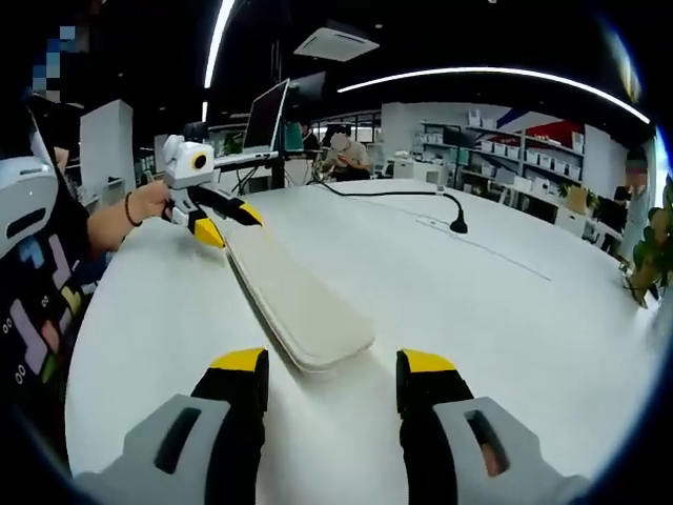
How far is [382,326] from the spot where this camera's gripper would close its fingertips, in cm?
5.3

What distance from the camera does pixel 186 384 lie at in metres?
0.107

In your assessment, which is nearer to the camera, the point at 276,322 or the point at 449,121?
the point at 276,322

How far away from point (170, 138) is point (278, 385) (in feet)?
1.131

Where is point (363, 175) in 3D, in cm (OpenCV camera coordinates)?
(32.5, -84.6, 229.4)

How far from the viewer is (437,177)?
3.317 metres

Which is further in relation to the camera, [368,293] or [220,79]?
[220,79]

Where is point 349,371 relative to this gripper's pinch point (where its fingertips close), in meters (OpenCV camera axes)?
(0.000, 0.024, 0.005)

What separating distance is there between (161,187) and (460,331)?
424 millimetres

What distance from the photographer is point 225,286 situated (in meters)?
0.214

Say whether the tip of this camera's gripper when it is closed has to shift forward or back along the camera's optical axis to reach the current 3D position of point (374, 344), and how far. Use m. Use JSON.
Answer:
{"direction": "forward", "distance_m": 0.027}

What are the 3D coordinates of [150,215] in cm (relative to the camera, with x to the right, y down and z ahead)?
(-30.2, -6.3, 27.1)

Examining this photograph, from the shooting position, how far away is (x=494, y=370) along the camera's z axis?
0.385ft

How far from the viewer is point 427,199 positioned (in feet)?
2.017

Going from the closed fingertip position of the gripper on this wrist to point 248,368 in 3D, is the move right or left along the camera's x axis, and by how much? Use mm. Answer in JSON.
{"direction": "left", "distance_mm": 49}

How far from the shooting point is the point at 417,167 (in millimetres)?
3030

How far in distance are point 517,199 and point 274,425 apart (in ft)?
12.700

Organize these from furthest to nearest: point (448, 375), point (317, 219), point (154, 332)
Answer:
point (317, 219), point (154, 332), point (448, 375)

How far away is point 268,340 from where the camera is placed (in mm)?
155

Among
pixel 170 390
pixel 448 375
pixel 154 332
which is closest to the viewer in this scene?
pixel 448 375

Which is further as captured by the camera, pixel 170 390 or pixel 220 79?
pixel 220 79

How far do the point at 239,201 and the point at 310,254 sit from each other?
149mm

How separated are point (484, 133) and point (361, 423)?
17.744 feet

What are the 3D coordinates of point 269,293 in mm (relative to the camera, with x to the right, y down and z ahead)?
(-46, 29, 153)

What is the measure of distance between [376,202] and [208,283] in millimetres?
445

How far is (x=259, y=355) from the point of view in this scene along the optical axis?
0.098m

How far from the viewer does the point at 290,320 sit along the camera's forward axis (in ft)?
0.425
